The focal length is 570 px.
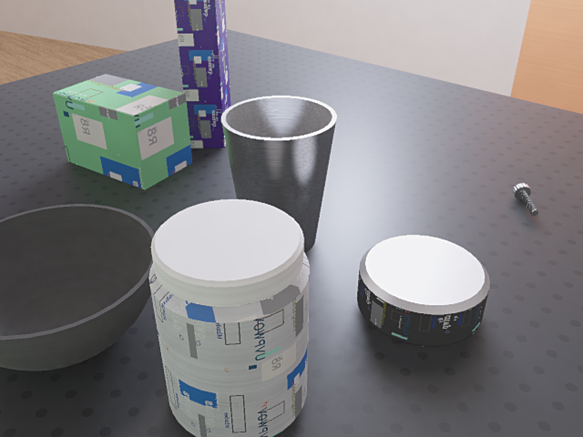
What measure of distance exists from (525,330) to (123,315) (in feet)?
0.85

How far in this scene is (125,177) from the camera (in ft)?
1.83

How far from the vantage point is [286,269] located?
0.26 m

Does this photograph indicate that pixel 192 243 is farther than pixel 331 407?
No

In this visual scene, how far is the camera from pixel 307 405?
1.094 ft

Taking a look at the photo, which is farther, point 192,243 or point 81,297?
point 81,297

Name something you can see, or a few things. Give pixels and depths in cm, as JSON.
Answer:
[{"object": "box", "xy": [125, 129], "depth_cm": 52.3}, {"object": "bowl", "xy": [43, 286], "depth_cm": 40.7}, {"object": "cup", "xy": [281, 161], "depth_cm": 39.7}, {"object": "can", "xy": [422, 290], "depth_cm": 36.8}]

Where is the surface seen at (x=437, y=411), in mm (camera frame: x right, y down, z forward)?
(83, 110, 331)

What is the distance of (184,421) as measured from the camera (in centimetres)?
30.7

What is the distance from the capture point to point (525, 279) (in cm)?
43.5

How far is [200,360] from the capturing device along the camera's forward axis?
271 millimetres

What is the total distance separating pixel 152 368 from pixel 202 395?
83 mm

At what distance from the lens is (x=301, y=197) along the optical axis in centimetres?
42.2

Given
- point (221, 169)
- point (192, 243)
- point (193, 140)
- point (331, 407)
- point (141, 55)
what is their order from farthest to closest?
point (141, 55), point (193, 140), point (221, 169), point (331, 407), point (192, 243)

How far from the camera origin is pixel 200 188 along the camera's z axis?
552 millimetres

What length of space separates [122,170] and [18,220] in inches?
6.52

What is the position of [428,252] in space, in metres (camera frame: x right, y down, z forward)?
(0.095, 0.024, 0.403)

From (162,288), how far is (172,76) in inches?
24.92
